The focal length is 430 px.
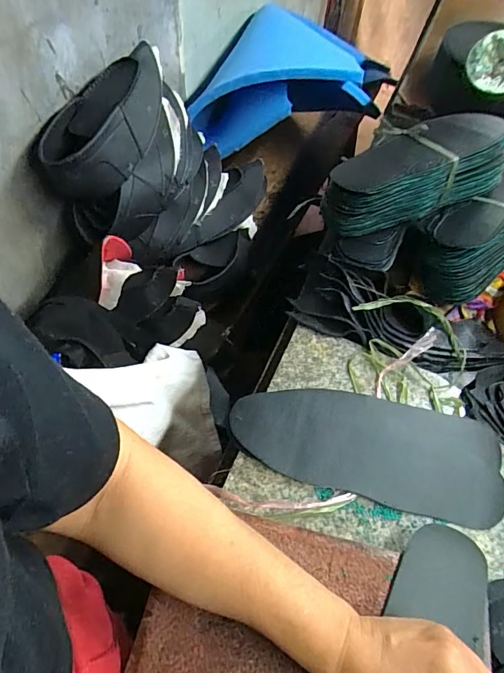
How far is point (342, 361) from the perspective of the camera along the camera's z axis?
506 mm

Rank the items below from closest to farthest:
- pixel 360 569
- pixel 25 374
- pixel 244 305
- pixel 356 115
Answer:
pixel 25 374
pixel 360 569
pixel 244 305
pixel 356 115

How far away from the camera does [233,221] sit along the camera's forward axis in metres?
0.881

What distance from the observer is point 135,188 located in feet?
2.352

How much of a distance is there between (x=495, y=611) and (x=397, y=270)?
381 mm

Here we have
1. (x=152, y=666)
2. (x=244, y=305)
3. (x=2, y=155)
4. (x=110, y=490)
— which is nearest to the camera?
(x=110, y=490)

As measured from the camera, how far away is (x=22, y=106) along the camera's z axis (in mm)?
646

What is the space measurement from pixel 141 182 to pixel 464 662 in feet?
2.390

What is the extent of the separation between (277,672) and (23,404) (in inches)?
11.37

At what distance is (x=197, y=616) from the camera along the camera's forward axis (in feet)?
1.105

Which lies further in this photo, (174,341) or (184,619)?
(174,341)

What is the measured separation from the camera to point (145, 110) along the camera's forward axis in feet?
2.313

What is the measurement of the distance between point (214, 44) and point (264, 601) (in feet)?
3.891

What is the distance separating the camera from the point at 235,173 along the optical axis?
0.900 meters

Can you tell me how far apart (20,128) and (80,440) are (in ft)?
2.008

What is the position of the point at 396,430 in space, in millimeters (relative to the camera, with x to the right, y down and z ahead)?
(155, 101, 456)

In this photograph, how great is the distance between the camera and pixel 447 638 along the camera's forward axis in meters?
0.281

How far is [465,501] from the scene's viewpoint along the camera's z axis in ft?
1.389

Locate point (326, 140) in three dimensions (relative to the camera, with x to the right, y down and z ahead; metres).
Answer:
(0.193, -0.510, 1.132)

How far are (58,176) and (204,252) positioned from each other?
313 millimetres

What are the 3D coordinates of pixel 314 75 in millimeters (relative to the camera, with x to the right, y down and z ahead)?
(117, -484, 813)

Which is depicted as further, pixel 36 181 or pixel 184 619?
pixel 36 181

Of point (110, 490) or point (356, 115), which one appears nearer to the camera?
point (110, 490)
